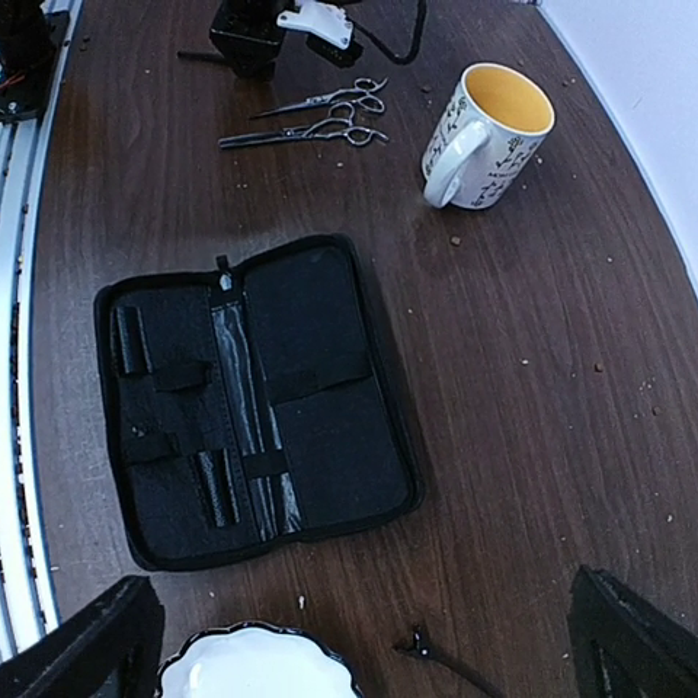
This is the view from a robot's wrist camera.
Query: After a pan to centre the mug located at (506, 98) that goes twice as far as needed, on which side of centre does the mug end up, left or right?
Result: left
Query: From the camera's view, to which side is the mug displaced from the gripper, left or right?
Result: right
